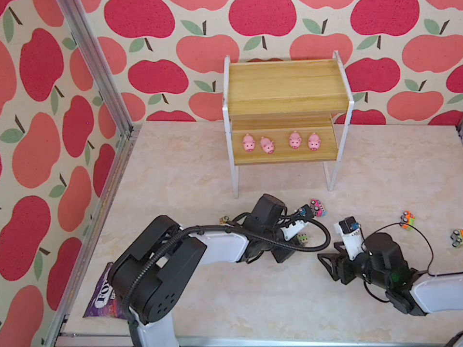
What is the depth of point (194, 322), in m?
0.834
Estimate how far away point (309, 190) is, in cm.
107.1
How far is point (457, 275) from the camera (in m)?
0.575
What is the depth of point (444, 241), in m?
0.969
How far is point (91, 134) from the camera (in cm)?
106.1
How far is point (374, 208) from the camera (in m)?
1.027
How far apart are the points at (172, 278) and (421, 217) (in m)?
0.759
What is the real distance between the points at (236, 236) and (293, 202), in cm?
39.6
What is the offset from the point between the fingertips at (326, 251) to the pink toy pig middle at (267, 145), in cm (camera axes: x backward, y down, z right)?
-2.8, -27.3, -15.2
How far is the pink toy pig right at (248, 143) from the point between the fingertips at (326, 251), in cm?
34.7
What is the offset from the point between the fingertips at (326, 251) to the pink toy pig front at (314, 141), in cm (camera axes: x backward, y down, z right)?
-4.3, -28.6, -2.8
